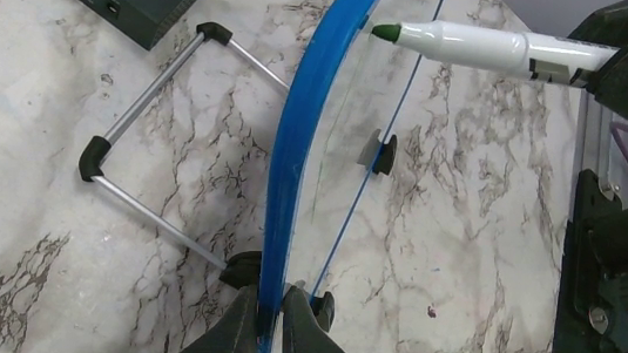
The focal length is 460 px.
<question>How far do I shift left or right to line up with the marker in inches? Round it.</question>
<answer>right by 2 in</answer>
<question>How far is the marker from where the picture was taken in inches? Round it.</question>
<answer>4 in</answer>
